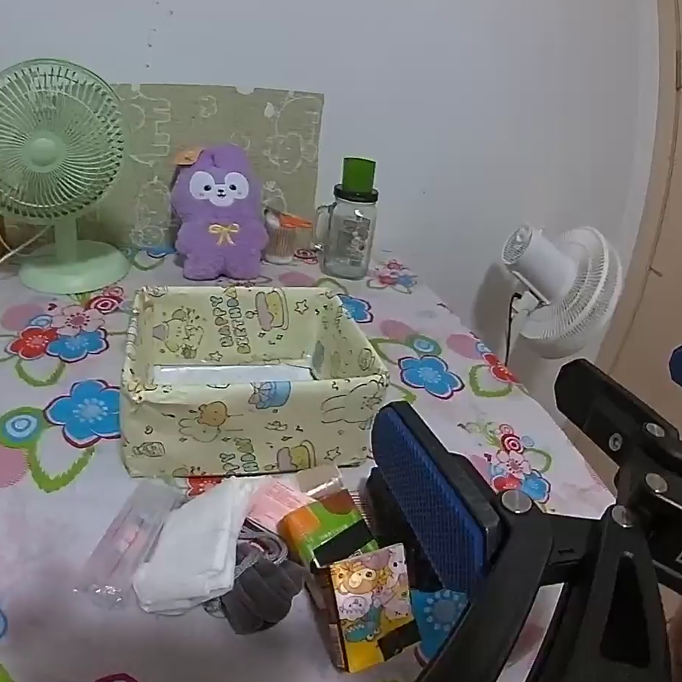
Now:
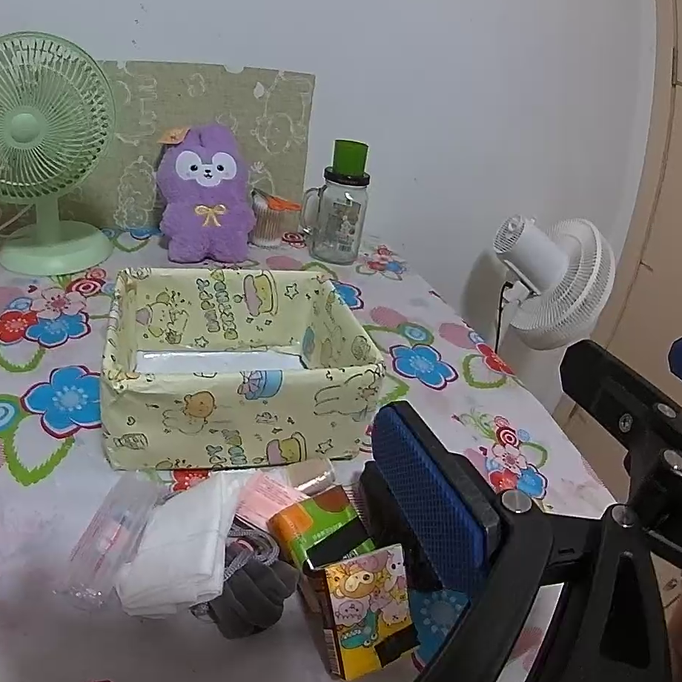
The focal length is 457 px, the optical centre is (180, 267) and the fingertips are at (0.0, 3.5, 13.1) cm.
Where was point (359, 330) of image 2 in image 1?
[364, 343]
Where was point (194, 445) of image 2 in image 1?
[208, 453]
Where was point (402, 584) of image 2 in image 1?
[404, 581]
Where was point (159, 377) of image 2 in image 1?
[175, 388]
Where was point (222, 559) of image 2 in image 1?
[233, 557]
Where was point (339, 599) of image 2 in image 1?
[343, 595]
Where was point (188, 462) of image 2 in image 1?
[203, 470]
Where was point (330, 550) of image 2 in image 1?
[336, 550]
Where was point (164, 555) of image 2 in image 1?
[179, 554]
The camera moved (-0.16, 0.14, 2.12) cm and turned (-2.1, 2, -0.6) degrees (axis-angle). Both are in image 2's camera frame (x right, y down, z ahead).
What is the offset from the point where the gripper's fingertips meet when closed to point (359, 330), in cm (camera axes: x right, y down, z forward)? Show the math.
Match in image 1: (364, 343)
Lens distortion: too large to triangulate
Estimated depth ≈ 33.4 cm
Right of the camera ≈ 13.9 cm
Down from the camera ≈ 5.0 cm
From the fingertips = (right, down, depth) - fingertips = (13.9, 5.0, 33.4) - (0.0, 3.5, 13.1) = (13.9, 1.5, 20.3) cm
If I closed now, would that point be between the fingertips? no
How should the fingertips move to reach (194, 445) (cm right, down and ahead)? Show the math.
Match in image 1: (208, 453)
Lens distortion: too large to triangulate
Estimated depth ≈ 30.8 cm
Right of the camera ≈ 1.0 cm
Down from the camera ≈ 12.7 cm
From the fingertips = (right, down, depth) - fingertips = (1.0, 12.7, 30.8) - (0.0, 3.5, 13.1) = (1.0, 9.2, 17.7) cm
If I closed now, would that point be between the fingertips? no
